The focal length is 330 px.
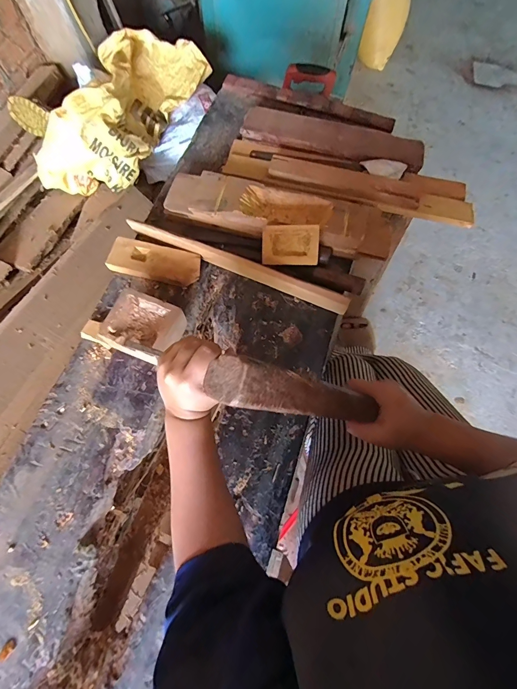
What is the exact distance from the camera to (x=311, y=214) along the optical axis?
60.5cm

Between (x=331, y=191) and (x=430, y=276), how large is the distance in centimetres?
100.4

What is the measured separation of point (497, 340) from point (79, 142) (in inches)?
64.97

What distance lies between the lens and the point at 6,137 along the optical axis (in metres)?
1.181

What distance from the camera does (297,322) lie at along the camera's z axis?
571mm

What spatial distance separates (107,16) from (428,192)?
1447 millimetres

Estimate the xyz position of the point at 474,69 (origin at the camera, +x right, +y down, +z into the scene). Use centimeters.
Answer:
(131.0, -166.5, 201.6)

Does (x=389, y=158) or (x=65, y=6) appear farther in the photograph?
(x=65, y=6)

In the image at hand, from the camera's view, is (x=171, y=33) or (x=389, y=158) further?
(x=171, y=33)

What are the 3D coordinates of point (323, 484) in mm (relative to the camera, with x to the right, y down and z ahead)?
(104, 225, 537)

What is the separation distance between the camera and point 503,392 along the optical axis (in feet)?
4.163

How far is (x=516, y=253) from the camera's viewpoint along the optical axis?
1.506m

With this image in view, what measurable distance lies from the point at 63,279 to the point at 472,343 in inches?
57.31

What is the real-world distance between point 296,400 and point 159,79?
145.7 cm

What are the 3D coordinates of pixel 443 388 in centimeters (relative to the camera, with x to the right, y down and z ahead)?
(70.5, 16.8, 126.4)

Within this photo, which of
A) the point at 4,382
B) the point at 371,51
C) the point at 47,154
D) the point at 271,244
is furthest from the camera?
the point at 371,51

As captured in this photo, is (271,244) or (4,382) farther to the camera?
(4,382)

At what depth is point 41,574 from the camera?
1.447ft

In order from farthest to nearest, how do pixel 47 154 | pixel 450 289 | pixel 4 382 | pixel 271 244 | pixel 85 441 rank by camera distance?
1. pixel 450 289
2. pixel 47 154
3. pixel 4 382
4. pixel 271 244
5. pixel 85 441

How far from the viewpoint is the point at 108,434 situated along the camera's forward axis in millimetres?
501

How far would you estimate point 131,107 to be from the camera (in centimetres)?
114.9

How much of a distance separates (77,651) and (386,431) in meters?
0.500

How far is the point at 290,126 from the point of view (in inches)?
26.13
